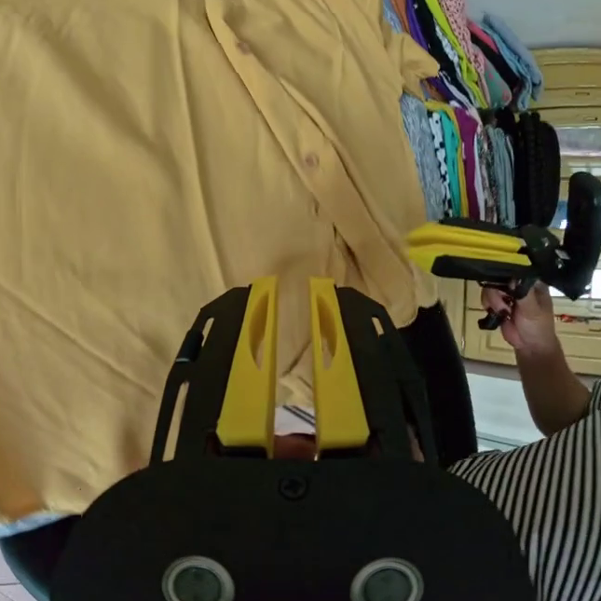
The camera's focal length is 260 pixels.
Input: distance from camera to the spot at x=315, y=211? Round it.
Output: Roughly 27 centimeters
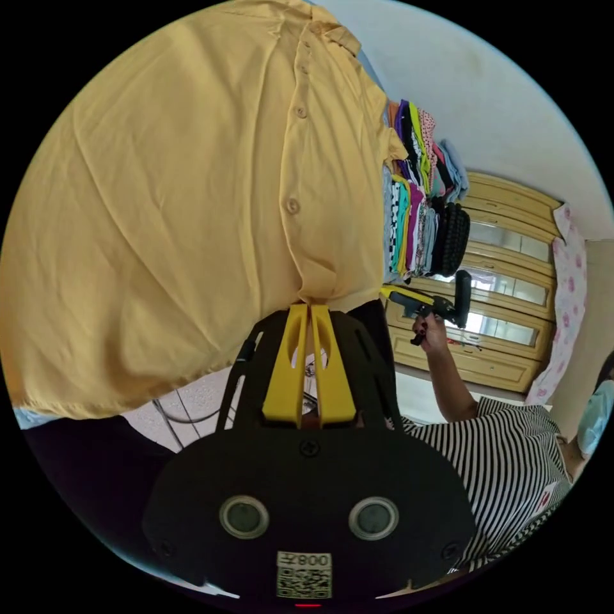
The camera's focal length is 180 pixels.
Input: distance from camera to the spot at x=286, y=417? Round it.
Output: Roughly 6 centimeters
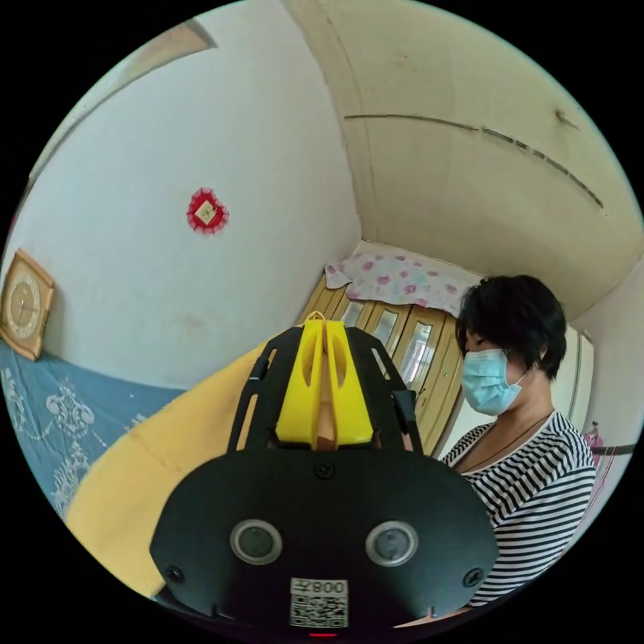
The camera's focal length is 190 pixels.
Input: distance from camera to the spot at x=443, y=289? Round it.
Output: Roughly 211 centimeters
